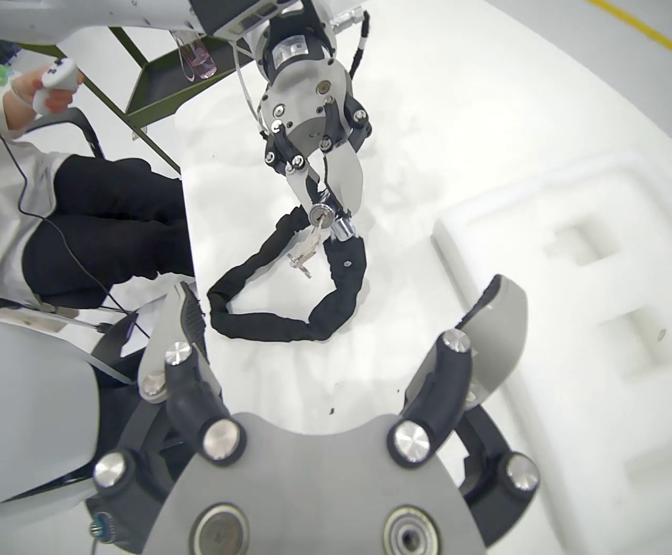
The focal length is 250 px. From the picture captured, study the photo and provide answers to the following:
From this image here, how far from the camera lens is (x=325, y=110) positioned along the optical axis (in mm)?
181

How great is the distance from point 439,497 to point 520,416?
196 mm

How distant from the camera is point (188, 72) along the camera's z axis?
2.983ft

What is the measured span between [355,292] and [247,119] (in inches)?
15.19

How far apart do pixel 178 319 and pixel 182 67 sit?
1.23 metres

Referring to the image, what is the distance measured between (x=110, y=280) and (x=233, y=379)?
47.0 centimetres

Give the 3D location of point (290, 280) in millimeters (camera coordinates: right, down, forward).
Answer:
(-44, 15, 309)

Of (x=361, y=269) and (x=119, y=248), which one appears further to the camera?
(x=119, y=248)

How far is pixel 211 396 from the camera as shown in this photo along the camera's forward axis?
0.07 m

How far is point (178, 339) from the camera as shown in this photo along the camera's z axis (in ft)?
0.28

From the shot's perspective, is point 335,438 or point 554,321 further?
point 554,321

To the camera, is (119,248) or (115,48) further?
(115,48)

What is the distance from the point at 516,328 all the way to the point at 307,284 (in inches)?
9.35

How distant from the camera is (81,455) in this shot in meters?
0.29

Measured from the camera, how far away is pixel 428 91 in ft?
1.14

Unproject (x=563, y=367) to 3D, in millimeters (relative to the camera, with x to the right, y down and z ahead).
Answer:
(184, 75, 179)

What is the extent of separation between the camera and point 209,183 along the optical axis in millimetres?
405

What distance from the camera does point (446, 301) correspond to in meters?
0.25

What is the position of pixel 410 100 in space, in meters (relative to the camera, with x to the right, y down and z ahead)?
(0.123, -0.244, 0.350)

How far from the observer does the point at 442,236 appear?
0.25m

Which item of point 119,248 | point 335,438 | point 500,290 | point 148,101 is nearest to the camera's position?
point 335,438

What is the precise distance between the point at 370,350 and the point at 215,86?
1.914 feet

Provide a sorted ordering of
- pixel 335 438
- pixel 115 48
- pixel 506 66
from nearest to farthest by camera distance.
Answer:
1. pixel 335 438
2. pixel 506 66
3. pixel 115 48
